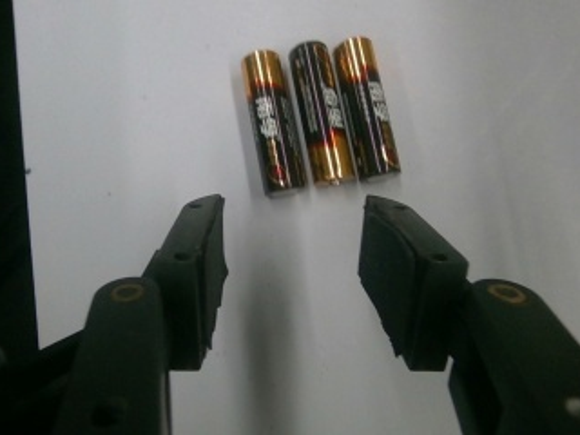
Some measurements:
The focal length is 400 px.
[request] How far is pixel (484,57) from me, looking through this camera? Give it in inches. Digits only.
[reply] 6.2
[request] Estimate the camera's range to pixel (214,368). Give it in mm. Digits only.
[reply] 134
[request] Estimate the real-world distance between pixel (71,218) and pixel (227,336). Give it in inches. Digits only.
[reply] 2.7
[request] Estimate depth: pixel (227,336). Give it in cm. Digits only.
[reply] 13.5
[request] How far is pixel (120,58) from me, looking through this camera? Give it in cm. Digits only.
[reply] 14.4
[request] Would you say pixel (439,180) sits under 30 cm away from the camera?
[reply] Yes.
